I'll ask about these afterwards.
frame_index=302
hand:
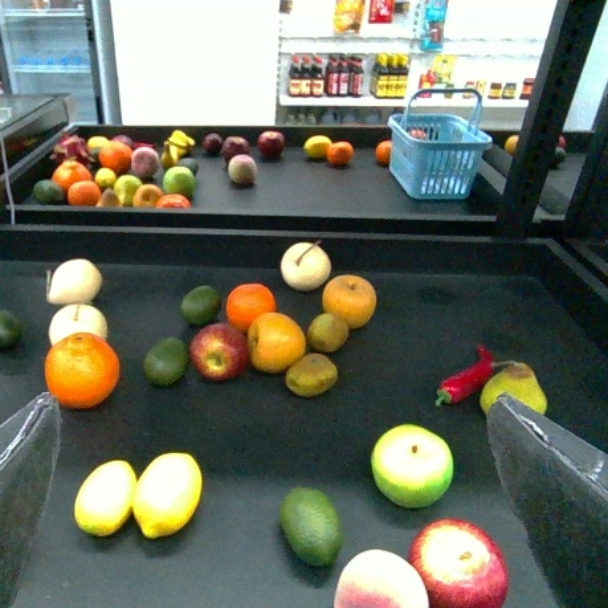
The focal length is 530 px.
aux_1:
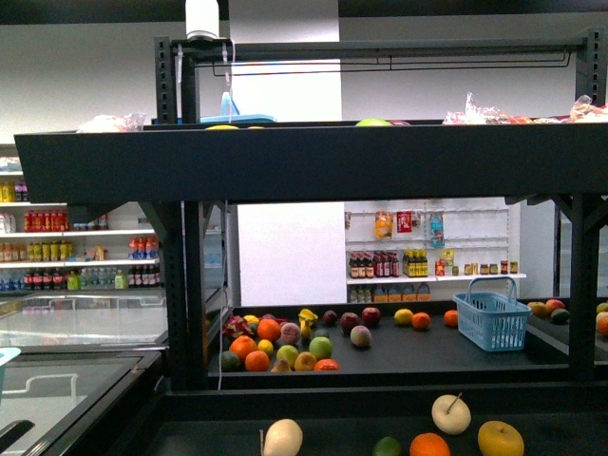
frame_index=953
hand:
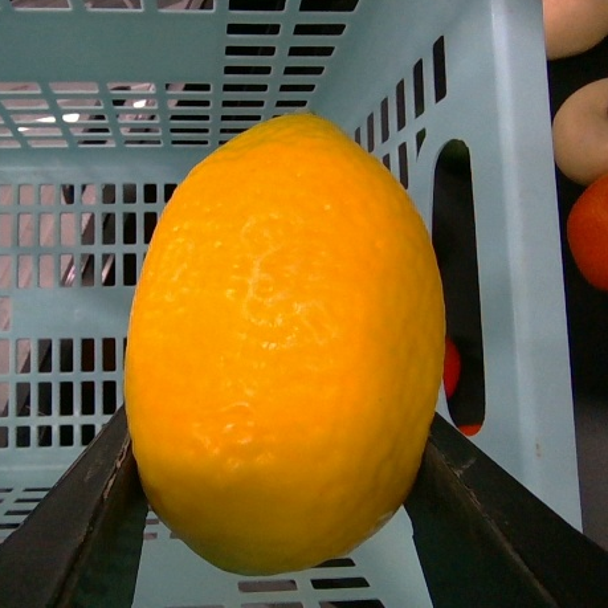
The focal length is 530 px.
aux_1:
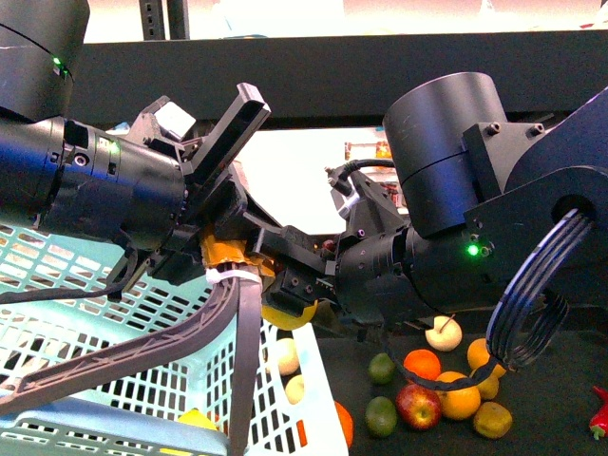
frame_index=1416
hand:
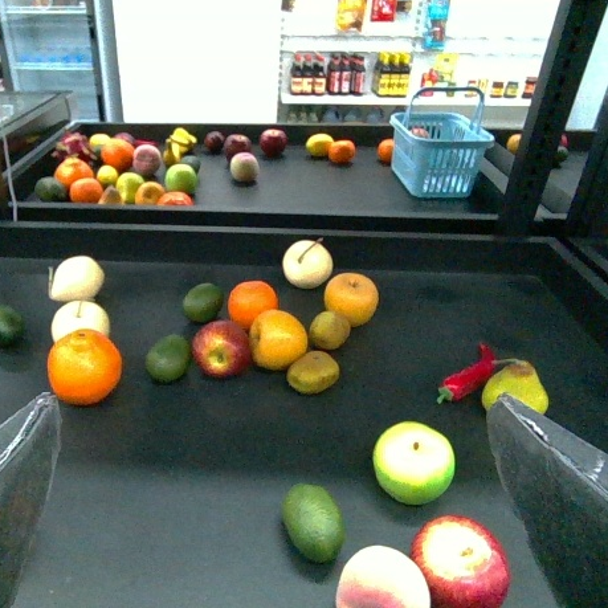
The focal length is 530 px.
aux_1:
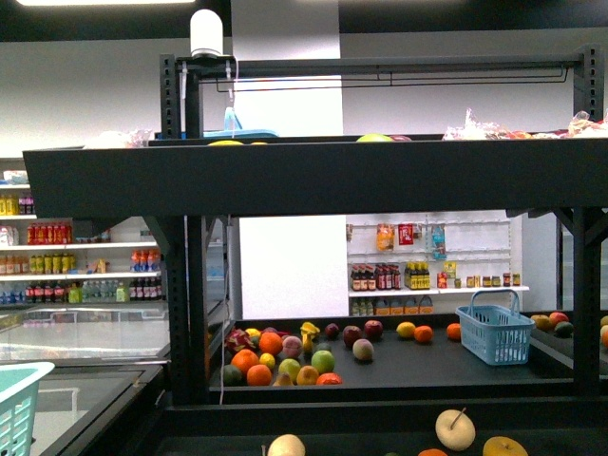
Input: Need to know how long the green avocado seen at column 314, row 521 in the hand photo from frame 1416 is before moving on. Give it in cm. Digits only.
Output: 7.4
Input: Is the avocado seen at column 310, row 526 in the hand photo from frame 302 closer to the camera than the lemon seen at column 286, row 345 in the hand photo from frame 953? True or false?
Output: False
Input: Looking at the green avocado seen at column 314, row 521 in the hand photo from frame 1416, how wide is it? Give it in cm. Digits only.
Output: 5.2
